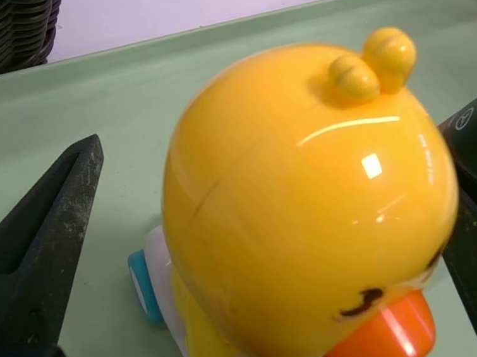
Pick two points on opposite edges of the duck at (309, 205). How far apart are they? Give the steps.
Actual span ≈ 4.6 cm
Endpoints: (259, 53), (352, 332)
Span in the image = √((352 − 259)² + (332 − 53)²) = 294 px
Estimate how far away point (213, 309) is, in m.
0.069
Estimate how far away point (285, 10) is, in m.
0.257
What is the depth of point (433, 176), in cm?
5.8
